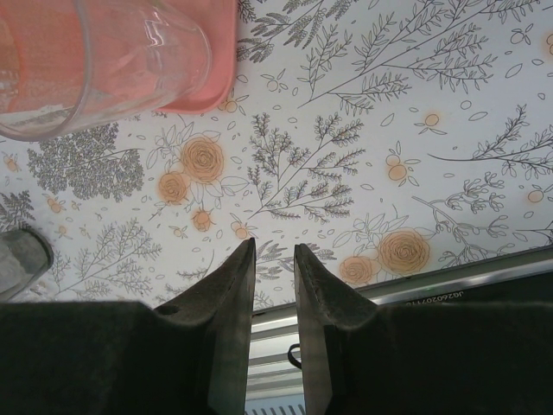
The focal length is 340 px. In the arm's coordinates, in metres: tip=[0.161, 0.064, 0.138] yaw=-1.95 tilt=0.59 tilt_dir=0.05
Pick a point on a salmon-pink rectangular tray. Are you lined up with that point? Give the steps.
Salmon-pink rectangular tray: pixel (216, 16)
Where the gripper would land: (321, 178)
Gap right in the picture ≈ -0.079 m
Gap up in the picture ≈ 0.115 m
Picture right, in the arm's axes = (cos(yaw), sin(yaw)) = (cos(-1.95), sin(-1.95)) = (-0.370, -0.929)
Picture up, in the arm's axes = (-sin(yaw), cos(yaw)) = (0.929, -0.370)
Move = gap right × picture right + gap up × picture up = -0.079 × (-0.370, -0.929) + 0.115 × (0.929, -0.370) = (0.136, 0.031) m
New position = tip + move = (0.161, 0.064) + (0.136, 0.031) = (0.297, 0.095) m
Distance to move = √(0.136² + 0.031²) = 0.139 m
Lined up (within 0.02 m)? 0.139 ≥ 0.02, so no
